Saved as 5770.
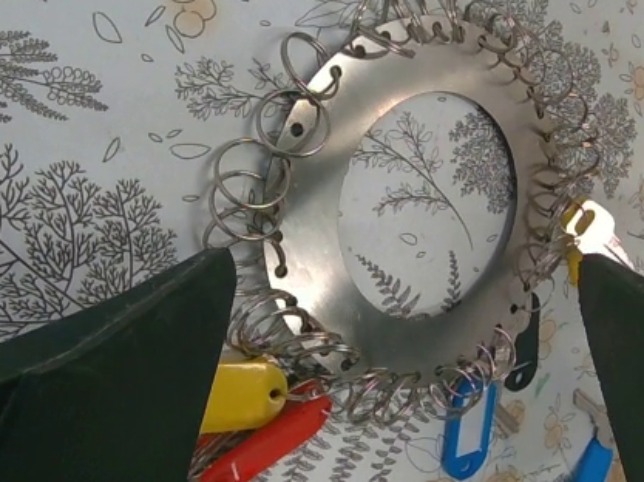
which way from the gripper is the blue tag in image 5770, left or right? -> Right.
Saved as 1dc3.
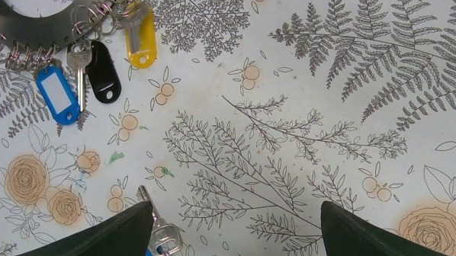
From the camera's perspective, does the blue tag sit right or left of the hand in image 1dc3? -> Left.
